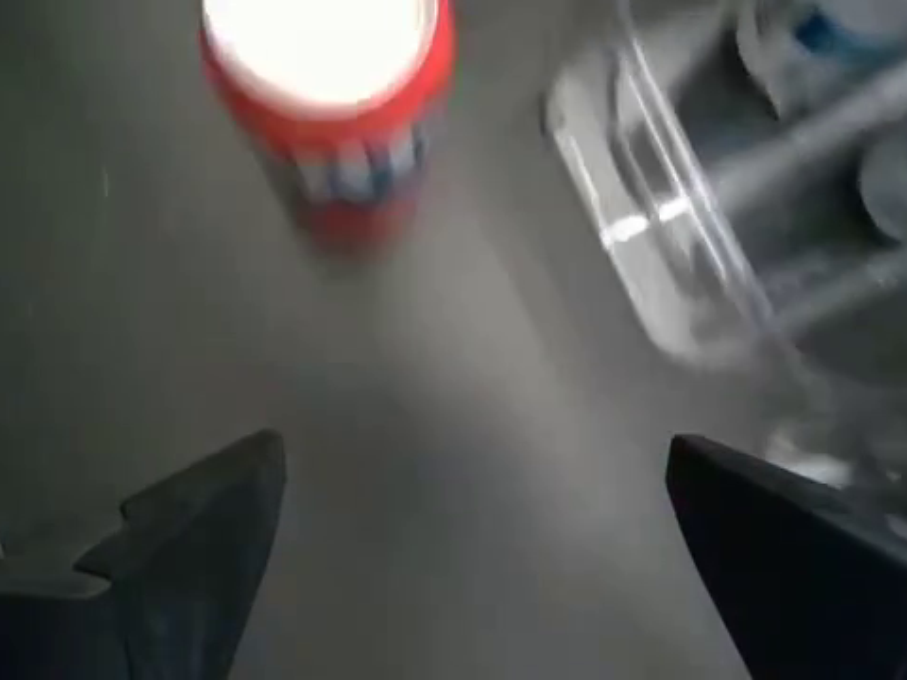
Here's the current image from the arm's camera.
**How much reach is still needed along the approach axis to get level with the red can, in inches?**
2.3 inches.

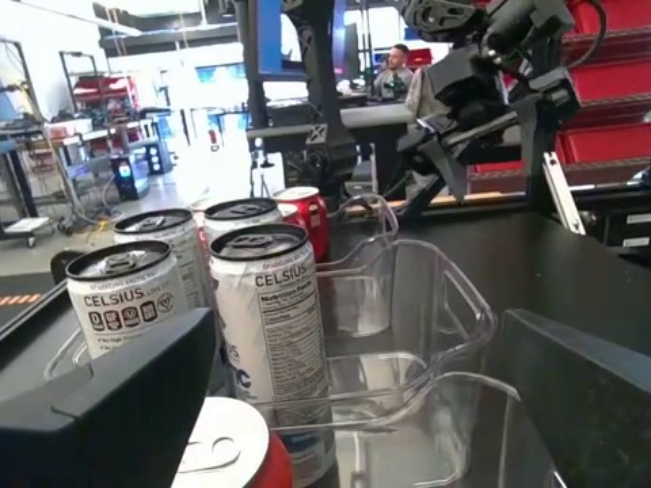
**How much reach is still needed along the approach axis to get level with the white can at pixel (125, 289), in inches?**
4.3 inches.

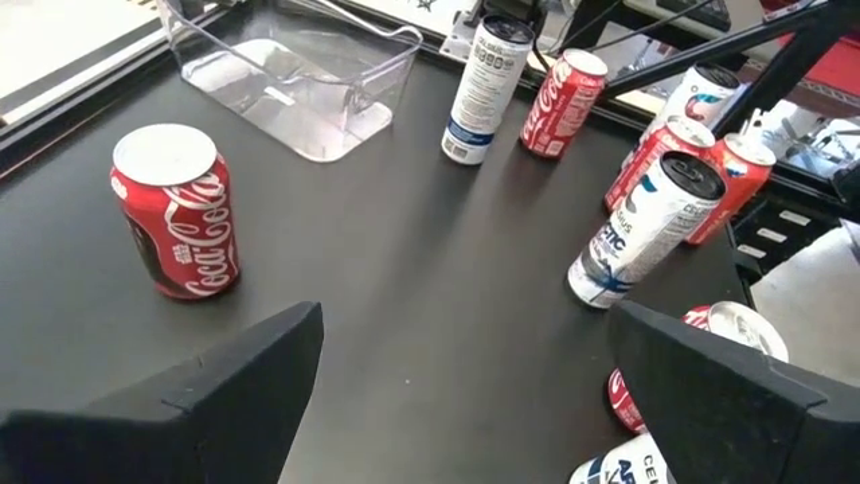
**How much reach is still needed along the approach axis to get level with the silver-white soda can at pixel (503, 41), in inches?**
14.0 inches.

